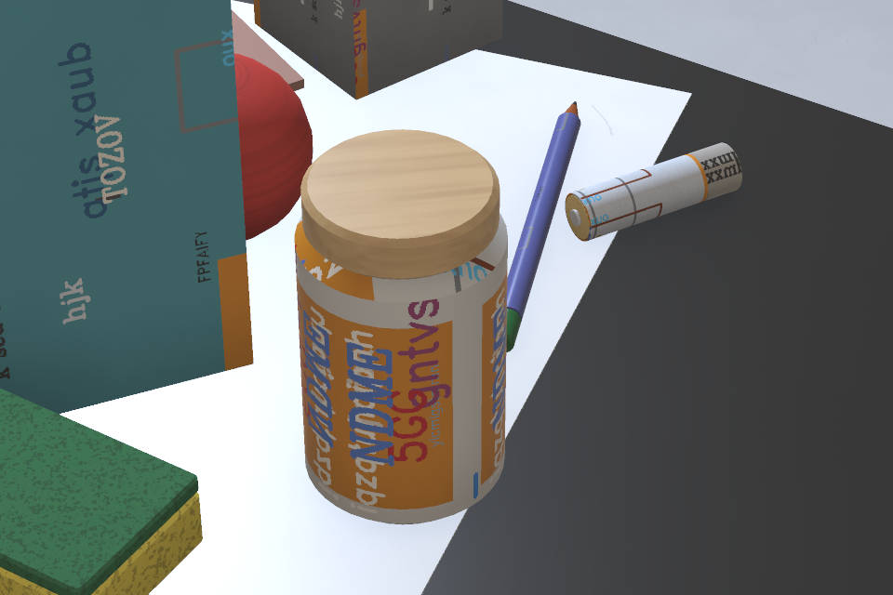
1. how wide the battery near (653, 191) is?
Approximately 1.8 centimetres
2. How far is the jar near (402, 325) from the battery near (653, 191)?
Approximately 19.8 centimetres
3. So which is further, the battery near (653, 191) or the jar near (402, 325)?
The battery
4. Give me the width of the jar near (402, 325), please.
Approximately 6.3 centimetres
5. Looking at this picture, how long is the battery near (653, 191)?
Approximately 6.8 centimetres
6. What's the biggest dimension of the jar near (402, 325)?
Approximately 12.4 centimetres
